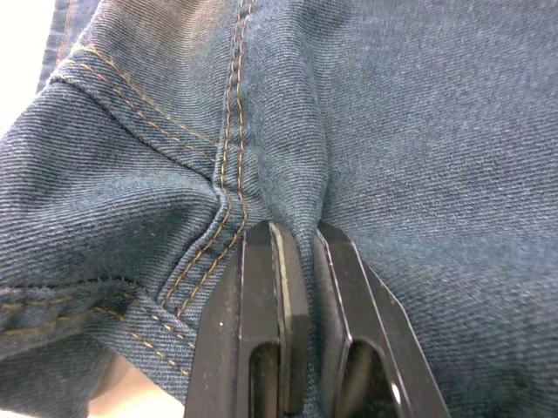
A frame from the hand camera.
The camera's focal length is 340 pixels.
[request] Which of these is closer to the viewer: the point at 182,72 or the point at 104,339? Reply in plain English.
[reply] Of the point at 182,72 and the point at 104,339, the camera is closer to the point at 104,339.
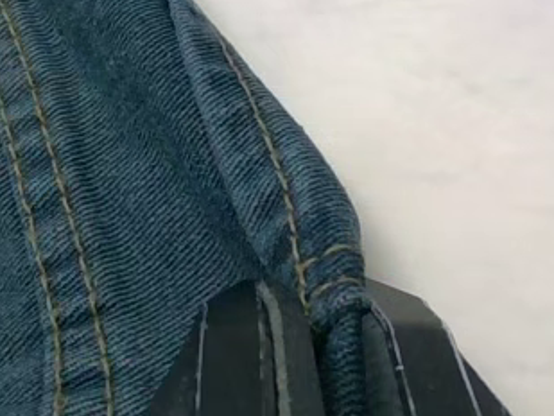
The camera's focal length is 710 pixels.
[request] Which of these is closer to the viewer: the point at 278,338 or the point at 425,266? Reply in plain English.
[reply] Of the point at 278,338 and the point at 425,266, the camera is closer to the point at 278,338.
